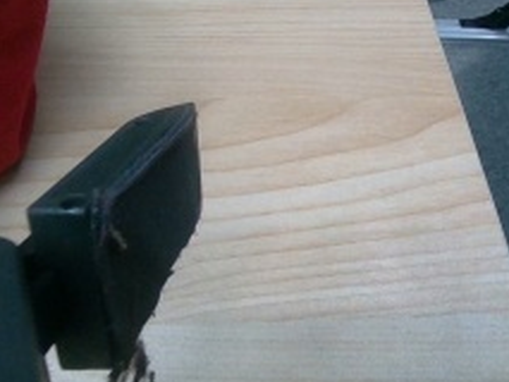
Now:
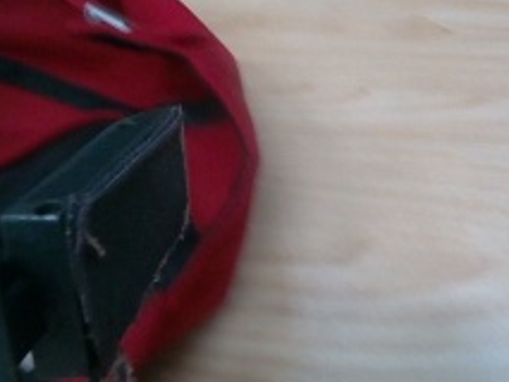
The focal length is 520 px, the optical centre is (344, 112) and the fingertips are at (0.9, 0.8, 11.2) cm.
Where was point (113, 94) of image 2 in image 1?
out of view
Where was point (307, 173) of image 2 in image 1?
[137, 48]
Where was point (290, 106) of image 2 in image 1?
out of view
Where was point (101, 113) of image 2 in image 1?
out of view
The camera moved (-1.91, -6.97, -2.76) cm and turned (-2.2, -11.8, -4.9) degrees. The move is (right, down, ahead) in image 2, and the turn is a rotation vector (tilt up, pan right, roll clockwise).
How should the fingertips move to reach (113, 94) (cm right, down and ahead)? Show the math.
Match in image 1: out of view, so can't triangulate
Estimated depth ≈ 28.4 cm
Right of the camera = (x - centre x) * depth / focal length = (113 - 344) * 28.4 / 520 = -12.6 cm
Down from the camera = (y - centre y) * depth / focal length = (94 - 112) * 28.4 / 520 = -1.0 cm
From the fingertips = (right, down, depth) - fingertips = (-12.6, -1.0, 28.4) - (0.9, 0.8, 11.2) = (-13.5, -1.8, 17.2) cm
Is that point where the fingertips would close? no
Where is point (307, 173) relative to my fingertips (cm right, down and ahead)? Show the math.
Match in image 1: (137, 48)
Lens distortion: small
Corrected for the turn = (137, 48) rotated by (2.2, 11.8, 4.9) degrees = (259, 20)
Parallax in y = 20 - 173 = -153 px
Pixels from centre = 20 - 112 = -92 px
Depth = (focal length * move down - pixels from centre * move ahead) / parallax = (520 * (-6.97) - (-92) * (-2.76)) / (-153) = (-3624.4 - 253.92) / (-153) = -3878.32 / (-153) = 25.3 cm
Right of the camera = (x - centre x) * depth / focal length = (307 - 344) * 25.3 / 520 = -1.8 cm
Down from the camera = (y - centre y) * depth / focal length = (173 - 112) * 25.3 / 520 = 3.0 cm
From the fingertips = (right, down, depth) - fingertips = (-1.8, 3.0, 25.3) - (0.9, 0.8, 11.2) = (-2.7, 2.2, 14.1) cm
Is that point where the fingertips would close? no
